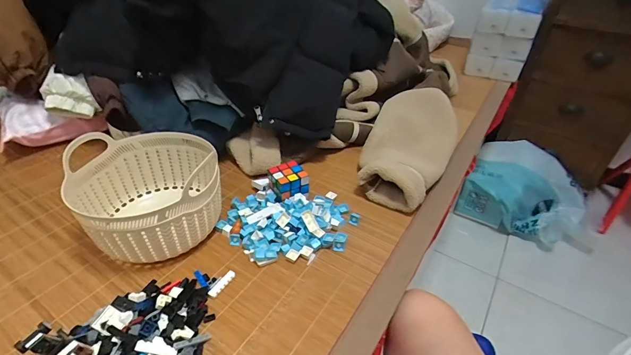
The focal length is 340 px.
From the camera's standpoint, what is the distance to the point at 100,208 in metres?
0.600

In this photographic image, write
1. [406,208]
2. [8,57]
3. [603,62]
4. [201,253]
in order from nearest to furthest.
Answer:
1. [201,253]
2. [406,208]
3. [8,57]
4. [603,62]

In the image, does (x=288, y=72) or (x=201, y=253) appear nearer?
(x=201, y=253)

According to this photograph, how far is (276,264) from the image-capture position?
0.551 m

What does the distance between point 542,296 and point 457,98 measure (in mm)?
678

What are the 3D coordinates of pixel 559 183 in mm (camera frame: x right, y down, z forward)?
(959, 24, 1345)

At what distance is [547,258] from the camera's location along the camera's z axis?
47.58 inches

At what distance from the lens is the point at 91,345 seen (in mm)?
417

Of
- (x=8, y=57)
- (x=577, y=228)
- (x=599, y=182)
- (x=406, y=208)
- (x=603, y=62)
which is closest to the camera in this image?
(x=406, y=208)

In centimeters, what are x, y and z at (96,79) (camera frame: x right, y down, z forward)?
(-45.8, -20.5, 71.3)

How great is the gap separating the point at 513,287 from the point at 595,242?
48.5cm

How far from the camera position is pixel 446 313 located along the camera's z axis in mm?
514

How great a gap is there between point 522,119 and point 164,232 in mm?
1415

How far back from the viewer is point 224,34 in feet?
2.121

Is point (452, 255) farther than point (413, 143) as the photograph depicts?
Yes

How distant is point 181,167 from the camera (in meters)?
0.680

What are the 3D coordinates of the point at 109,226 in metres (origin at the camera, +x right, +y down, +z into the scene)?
(-0.277, 0.066, 0.460)

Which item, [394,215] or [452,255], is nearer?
[394,215]

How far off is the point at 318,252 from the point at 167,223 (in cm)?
24.1

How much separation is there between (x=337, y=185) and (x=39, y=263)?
53.1 cm

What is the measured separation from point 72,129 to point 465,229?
131.5 cm

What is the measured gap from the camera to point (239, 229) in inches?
23.40

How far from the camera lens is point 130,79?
2.300 ft
